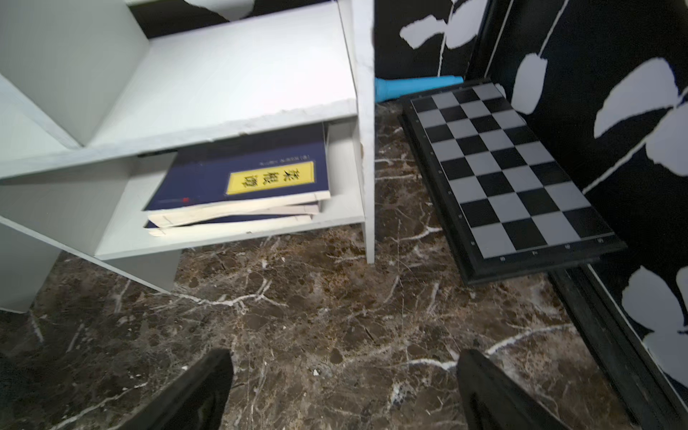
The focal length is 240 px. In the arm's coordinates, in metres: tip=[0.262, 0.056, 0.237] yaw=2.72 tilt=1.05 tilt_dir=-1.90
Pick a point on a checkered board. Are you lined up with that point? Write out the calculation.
Checkered board: pixel (521, 224)
Where the gripper would land if lowered vertically: (372, 380)
Offset right in the image ≈ 0.207 m
Offset up in the image ≈ 0.161 m
Image right, in the arm's axes = (cos(yaw), sin(yaw)) = (cos(2.72), sin(2.72)) = (-0.912, 0.409)
Image up, in the arm's axes = (-sin(yaw), cos(yaw)) = (-0.409, -0.912)
Move = offset right × image right + offset up × image up = 0.207 × (-0.912, 0.409) + 0.161 × (-0.409, -0.912) = (-0.255, -0.062) m
Goal = tip + move = (0.262, 0.056) + (-0.255, -0.062) = (0.007, -0.006) m
Distance to move = √((-0.255)² + (-0.062)²) = 0.262 m
Lined up (within 0.02 m)? 0.262 ≥ 0.02, so no
